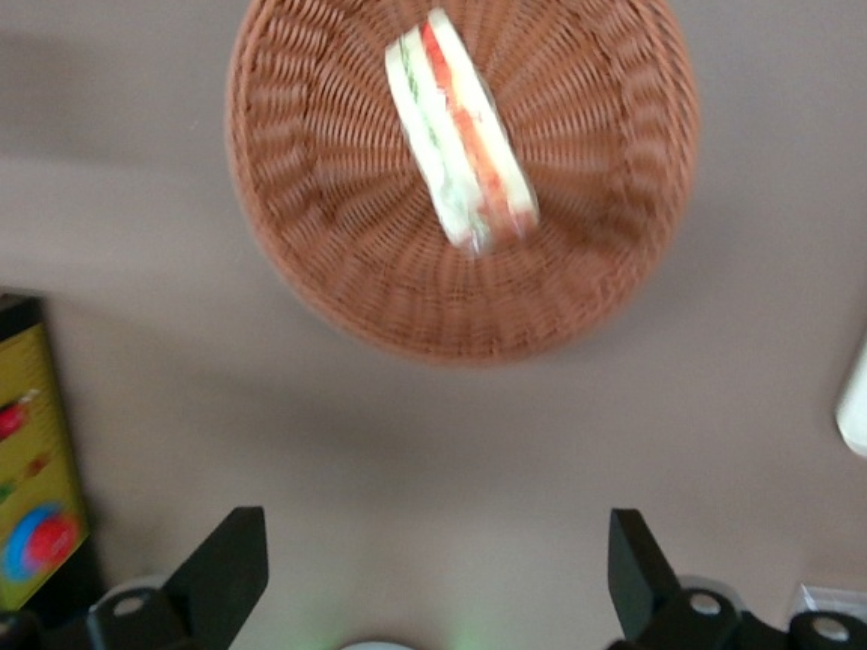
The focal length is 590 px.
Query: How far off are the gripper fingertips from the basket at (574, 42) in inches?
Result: about 12.7 in
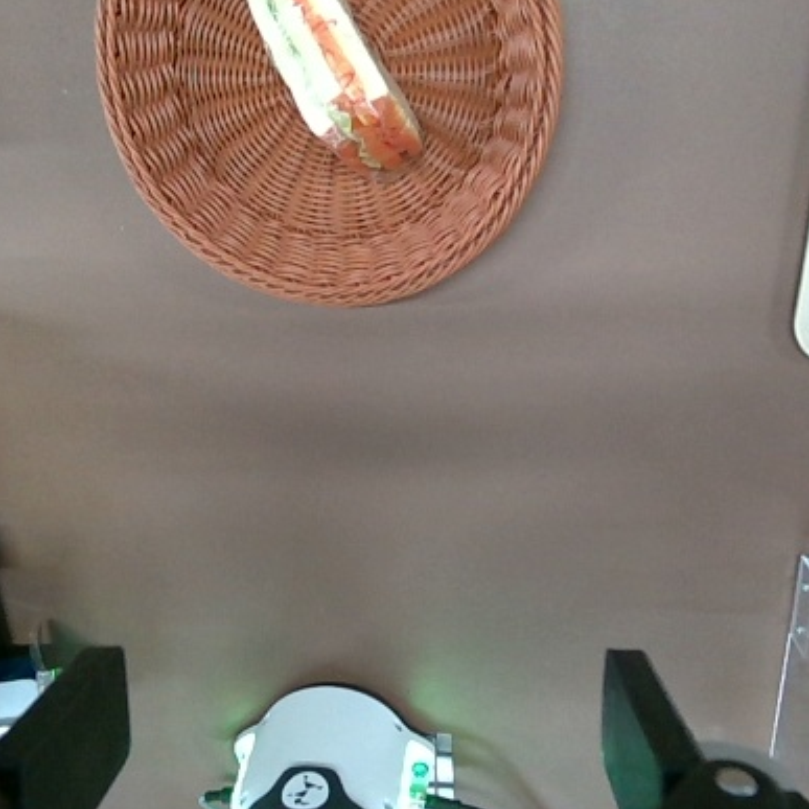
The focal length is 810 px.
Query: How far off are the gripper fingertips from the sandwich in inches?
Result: about 14.1 in
